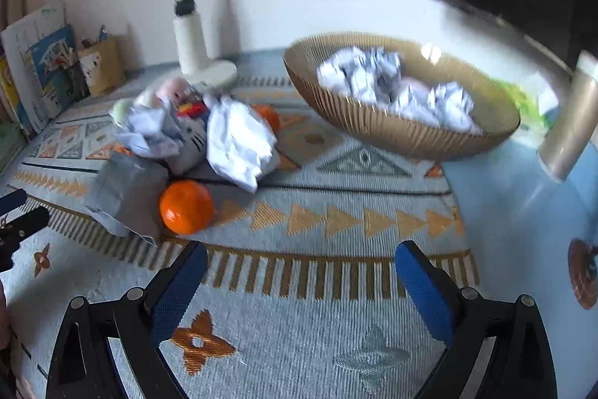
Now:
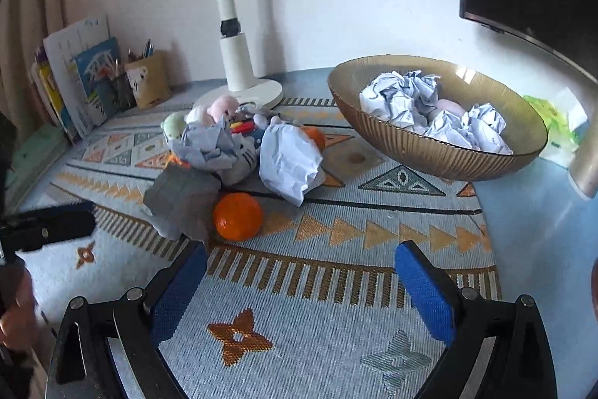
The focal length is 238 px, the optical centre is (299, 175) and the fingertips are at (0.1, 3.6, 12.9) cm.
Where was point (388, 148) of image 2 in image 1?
[349, 125]
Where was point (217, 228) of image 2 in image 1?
[164, 221]
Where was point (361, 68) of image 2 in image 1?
[320, 44]
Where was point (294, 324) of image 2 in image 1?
[256, 324]
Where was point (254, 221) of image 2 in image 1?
[204, 211]
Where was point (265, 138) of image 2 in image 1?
[213, 119]
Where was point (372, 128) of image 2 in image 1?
[331, 105]
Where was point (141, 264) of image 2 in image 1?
[94, 267]
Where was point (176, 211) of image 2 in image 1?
[122, 205]
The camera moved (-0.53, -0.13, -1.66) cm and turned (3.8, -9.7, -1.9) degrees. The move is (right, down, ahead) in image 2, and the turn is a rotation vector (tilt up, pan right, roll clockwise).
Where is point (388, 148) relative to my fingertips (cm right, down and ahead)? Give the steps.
Same point in image 1: (349, 125)
Lens distortion: small
Corrected for the turn = (349, 125) rotated by (-3.8, 9.7, 1.9) degrees = (394, 142)
Shift in x = 394 - 388 = 6 px, too small to triangulate
Depth ~ 18.2 cm
Right of the camera ~ 7.2 cm
Down from the camera ~ -2.2 cm
Offset = (right, down, depth) - fingertips = (7.2, -2.2, 18.2) - (0.1, 3.6, 12.9) = (7.1, -5.8, 5.3) cm
Between the fingers? no
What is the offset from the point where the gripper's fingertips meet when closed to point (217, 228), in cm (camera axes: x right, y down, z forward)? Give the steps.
Same point in image 1: (164, 221)
Lens distortion: too large to triangulate
Depth ~ 16.4 cm
Right of the camera ~ -6.0 cm
Down from the camera ~ 3.8 cm
Offset = (right, down, depth) - fingertips = (-6.0, 3.8, 16.4) - (0.1, 3.6, 12.9) = (-6.1, 0.2, 3.5) cm
Between the fingers? no
